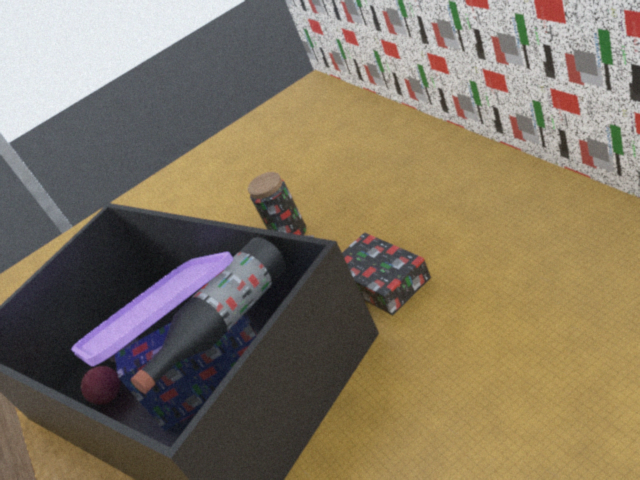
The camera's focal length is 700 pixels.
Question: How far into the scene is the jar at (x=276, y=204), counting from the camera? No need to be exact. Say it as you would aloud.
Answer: one hundred forty-one centimetres

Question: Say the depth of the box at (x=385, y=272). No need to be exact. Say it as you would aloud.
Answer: one hundred twenty-three centimetres

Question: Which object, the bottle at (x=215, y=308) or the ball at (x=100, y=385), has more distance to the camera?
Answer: the ball

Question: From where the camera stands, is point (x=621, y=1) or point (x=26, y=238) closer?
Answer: point (x=621, y=1)

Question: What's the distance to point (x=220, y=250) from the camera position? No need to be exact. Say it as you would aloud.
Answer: one hundred twenty-nine centimetres

